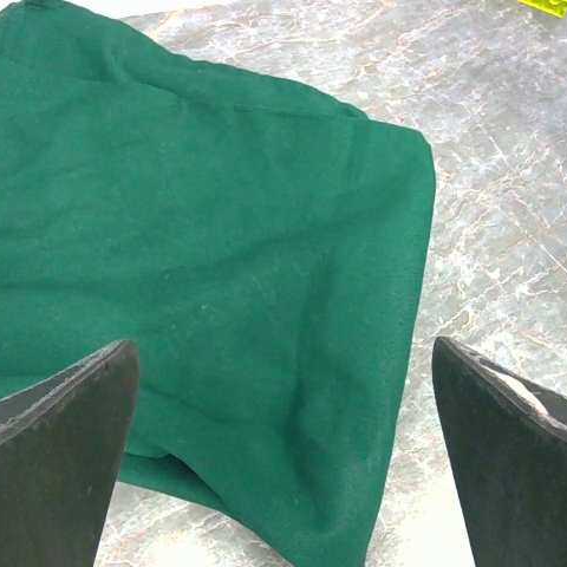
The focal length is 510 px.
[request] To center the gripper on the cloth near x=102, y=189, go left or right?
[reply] left
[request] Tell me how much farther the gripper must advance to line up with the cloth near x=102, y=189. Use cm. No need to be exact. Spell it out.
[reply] nineteen centimetres
